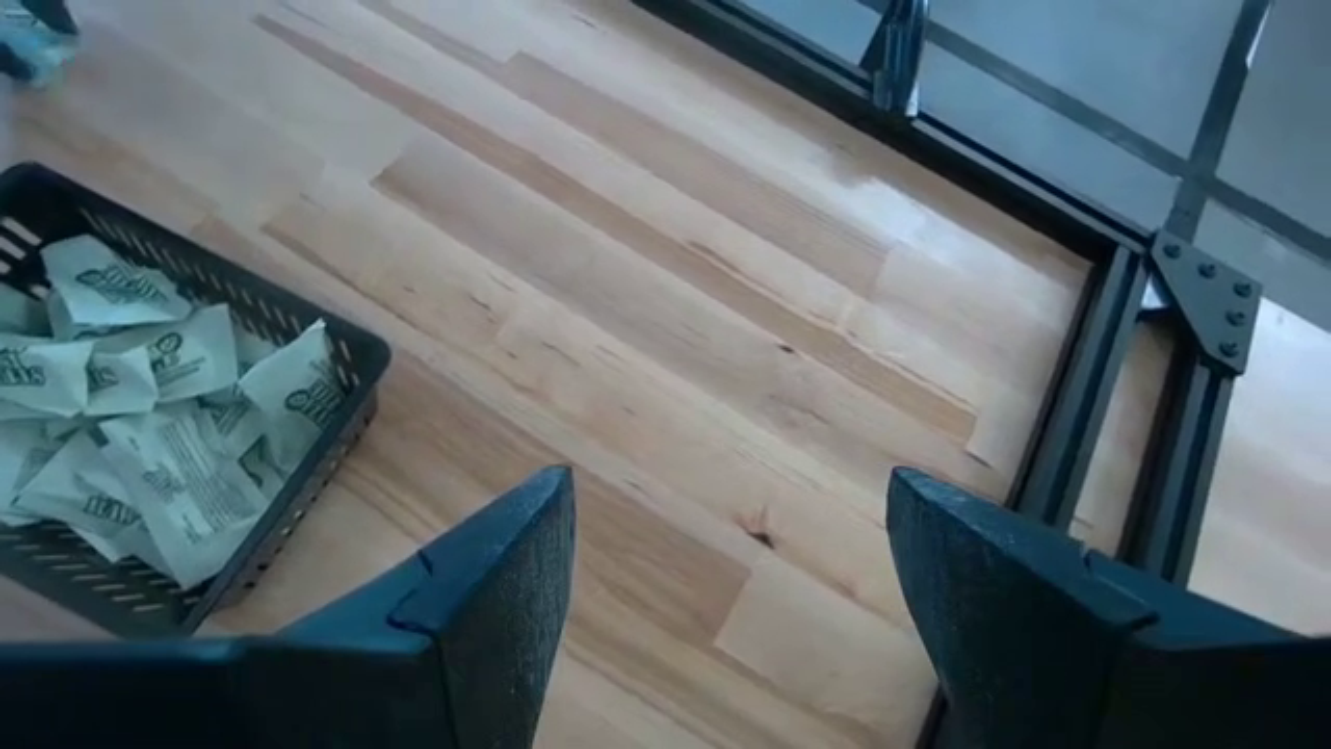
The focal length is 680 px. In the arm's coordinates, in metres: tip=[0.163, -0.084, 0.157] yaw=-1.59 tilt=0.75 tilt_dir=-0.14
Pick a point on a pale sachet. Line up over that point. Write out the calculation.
Pale sachet: pixel (117, 292)
Going straight down, the gripper lands at: (656, 587)
Offset right in the image ≈ -0.202 m
Offset up in the image ≈ 0.095 m
Image right, in the arm's axes = (cos(yaw), sin(yaw)) = (cos(-1.59), sin(-1.59)) = (-0.019, -1.000)
Image up, in the arm's axes = (-sin(yaw), cos(yaw)) = (1.000, -0.019)
Move = offset right × image right + offset up × image up = -0.202 × (-0.019, -1.000) + 0.095 × (1.000, -0.019) = (0.099, 0.200) m
Goal = tip + move = (0.163, -0.084) + (0.099, 0.200) = (0.262, 0.116) m
Length of the move = √(0.099² + 0.200²) = 0.223 m
Lined up to begin with (within 0.02 m)? 0.223 ≥ 0.02, so no
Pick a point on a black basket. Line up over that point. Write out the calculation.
Black basket: pixel (121, 596)
Going straight down, the gripper lands at: (656, 587)
Offset right in the image ≈ -0.169 m
Offset up in the image ≈ -0.010 m
Image right, in the arm's axes = (cos(yaw), sin(yaw)) = (cos(-1.59), sin(-1.59)) = (-0.019, -1.000)
Image up, in the arm's axes = (-sin(yaw), cos(yaw)) = (1.000, -0.019)
Move = offset right × image right + offset up × image up = -0.169 × (-0.019, -1.000) + (-0.010) × (1.000, -0.019) = (-0.007, 0.169) m
Goal = tip + move = (0.163, -0.084) + (-0.007, 0.169) = (0.156, 0.085) m
Length of the move = √((-0.007)² + 0.169²) = 0.169 m
Lined up to begin with (within 0.02 m)? 0.169 ≥ 0.02, so no
